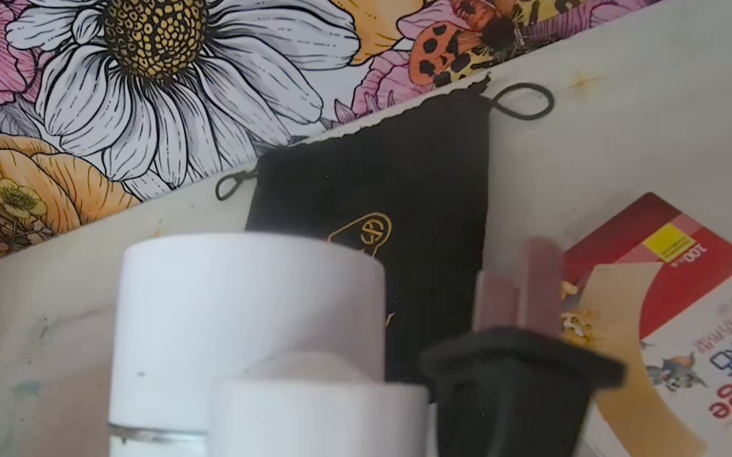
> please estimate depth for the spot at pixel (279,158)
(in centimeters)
47.5 cm, roughly.
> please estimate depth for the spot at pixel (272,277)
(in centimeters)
8.6 cm, roughly.
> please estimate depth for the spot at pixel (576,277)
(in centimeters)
27.6 cm, roughly.
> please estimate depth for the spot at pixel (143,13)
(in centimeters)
45.2 cm, roughly.
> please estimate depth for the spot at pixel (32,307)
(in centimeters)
51.4 cm, roughly.
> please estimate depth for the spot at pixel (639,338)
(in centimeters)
24.9 cm, roughly.
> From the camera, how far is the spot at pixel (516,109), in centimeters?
Around 42.8 cm.
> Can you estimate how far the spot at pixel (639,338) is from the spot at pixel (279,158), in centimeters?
31.8 cm
